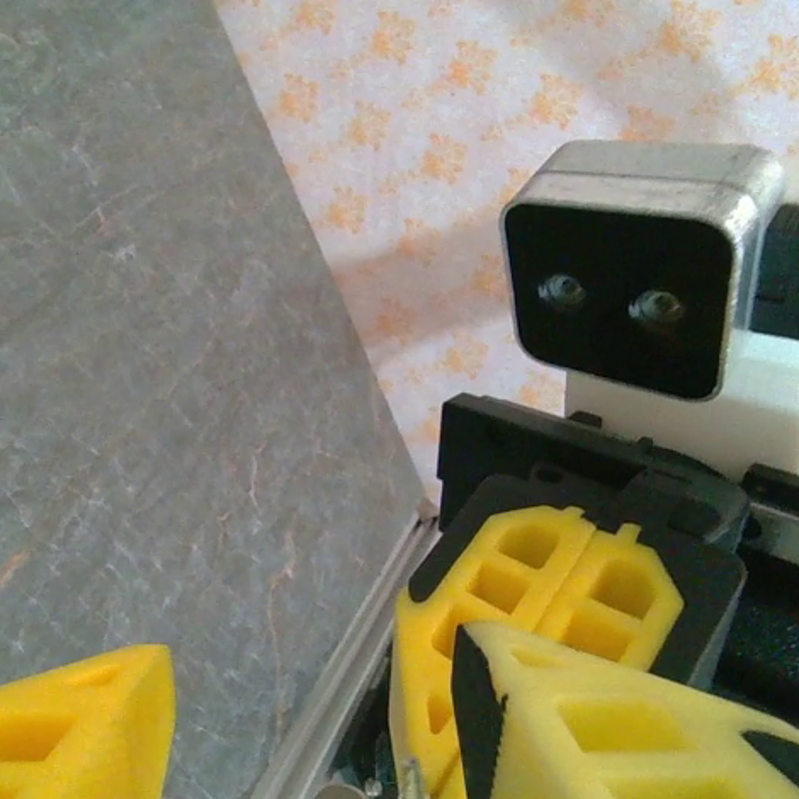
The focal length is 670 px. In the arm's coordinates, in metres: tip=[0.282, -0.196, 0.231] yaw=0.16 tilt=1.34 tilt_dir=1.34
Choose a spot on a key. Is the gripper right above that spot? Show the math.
Key: pixel (410, 789)
Spot straight below the gripper: left of the image
Error right in the image ≈ 0.030 m
Error up in the image ≈ -0.012 m
Image right, in the arm's axes = (cos(yaw), sin(yaw)) = (cos(0.16), sin(0.16)) = (0.987, 0.159)
Image up, in the arm's axes = (-sin(yaw), cos(yaw)) = (-0.159, 0.987)
Move = error right × image right + error up × image up = 0.030 × (0.987, 0.159) + (-0.012) × (-0.159, 0.987) = (0.032, -0.007) m
Target = tip + move = (0.282, -0.196) + (0.032, -0.007) = (0.314, -0.203) m
Distance to move = √(0.032² + (-0.007)²) = 0.033 m
Lined up (within 0.02 m)? 0.033 ≥ 0.02, so no
